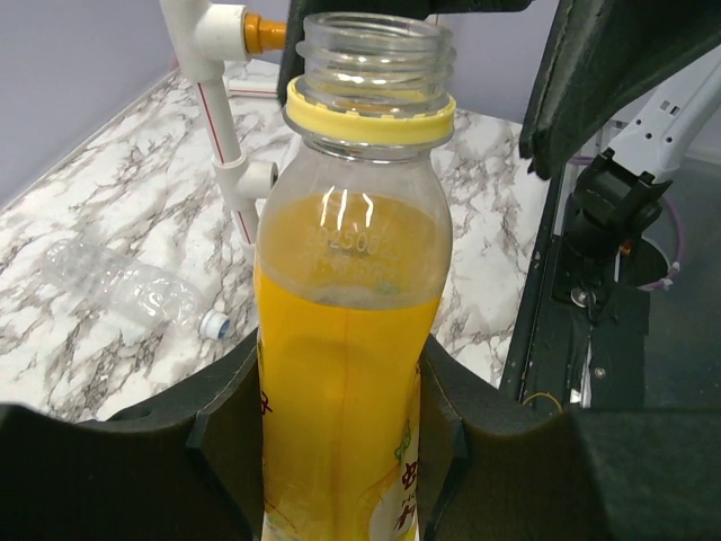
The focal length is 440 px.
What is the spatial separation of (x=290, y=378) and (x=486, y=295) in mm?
484

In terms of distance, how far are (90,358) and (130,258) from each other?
14.3 cm

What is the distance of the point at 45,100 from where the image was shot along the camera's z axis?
647 millimetres

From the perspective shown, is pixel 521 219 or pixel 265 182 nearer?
pixel 265 182

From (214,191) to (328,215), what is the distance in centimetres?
62.1

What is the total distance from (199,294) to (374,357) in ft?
1.624

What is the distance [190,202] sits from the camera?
0.635m

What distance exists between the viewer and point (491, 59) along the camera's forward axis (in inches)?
29.37

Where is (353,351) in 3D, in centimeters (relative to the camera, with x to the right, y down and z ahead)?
(-0.2, 1.5, 8.6)

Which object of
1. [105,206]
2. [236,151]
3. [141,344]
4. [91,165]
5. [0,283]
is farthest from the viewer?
[91,165]

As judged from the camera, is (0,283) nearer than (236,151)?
No

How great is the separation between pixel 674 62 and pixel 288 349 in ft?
0.359

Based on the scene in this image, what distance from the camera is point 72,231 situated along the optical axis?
600 mm

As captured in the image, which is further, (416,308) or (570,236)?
(570,236)

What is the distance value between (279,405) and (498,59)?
796 millimetres

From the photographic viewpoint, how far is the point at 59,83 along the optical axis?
0.659 m

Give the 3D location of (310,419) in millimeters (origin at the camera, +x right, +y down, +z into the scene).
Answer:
(-12, 31, 94)

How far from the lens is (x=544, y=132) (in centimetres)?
8.2

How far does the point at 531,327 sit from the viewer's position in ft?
1.715

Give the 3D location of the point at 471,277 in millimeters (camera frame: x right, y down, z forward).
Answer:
(136, 2, 562)

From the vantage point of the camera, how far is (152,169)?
2.217 feet

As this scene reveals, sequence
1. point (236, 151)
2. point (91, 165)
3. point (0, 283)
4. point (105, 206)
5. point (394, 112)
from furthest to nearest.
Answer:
point (91, 165), point (105, 206), point (0, 283), point (236, 151), point (394, 112)

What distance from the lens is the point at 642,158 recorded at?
446 millimetres
